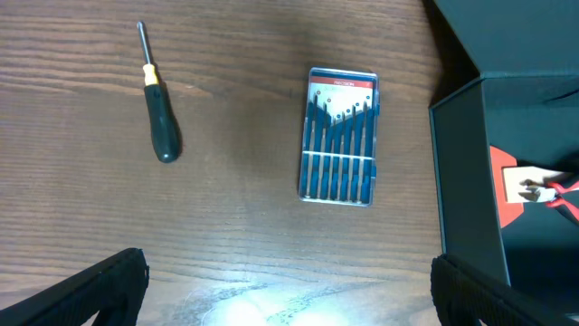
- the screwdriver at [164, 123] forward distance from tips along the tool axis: 192 mm
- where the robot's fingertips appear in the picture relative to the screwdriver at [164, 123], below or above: below
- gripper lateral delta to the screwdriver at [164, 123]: left 119 mm
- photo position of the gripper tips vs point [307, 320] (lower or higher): higher
